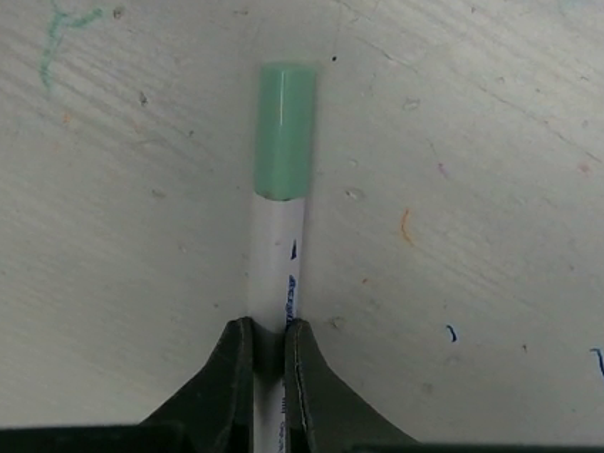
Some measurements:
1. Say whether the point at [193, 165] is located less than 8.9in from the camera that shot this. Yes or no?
Yes
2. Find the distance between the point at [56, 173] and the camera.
Close to 142mm.
